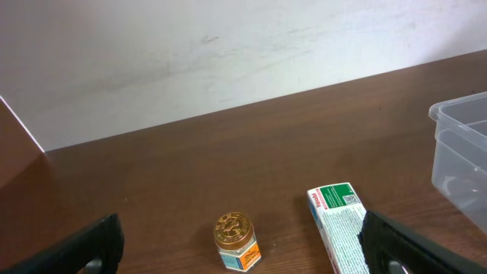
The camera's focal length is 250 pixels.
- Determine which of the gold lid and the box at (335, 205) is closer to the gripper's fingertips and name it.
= gold lid
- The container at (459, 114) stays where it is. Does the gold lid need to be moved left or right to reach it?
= right
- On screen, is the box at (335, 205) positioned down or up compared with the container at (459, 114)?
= down
